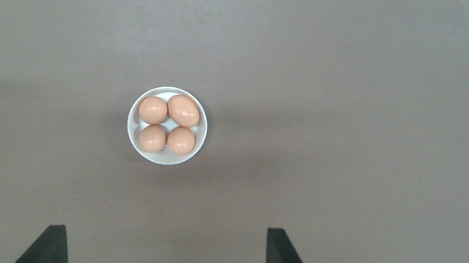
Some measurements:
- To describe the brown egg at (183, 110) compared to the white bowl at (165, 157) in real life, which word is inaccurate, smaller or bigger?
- bigger
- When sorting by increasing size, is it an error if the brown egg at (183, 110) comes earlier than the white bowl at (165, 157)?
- no
